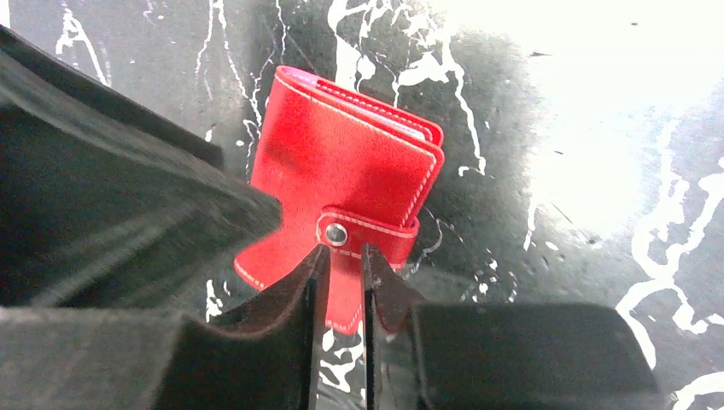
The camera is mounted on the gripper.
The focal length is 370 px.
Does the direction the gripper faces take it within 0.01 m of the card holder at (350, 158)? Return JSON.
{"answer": false}
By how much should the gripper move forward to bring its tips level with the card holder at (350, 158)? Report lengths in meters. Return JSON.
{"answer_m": 0.028}
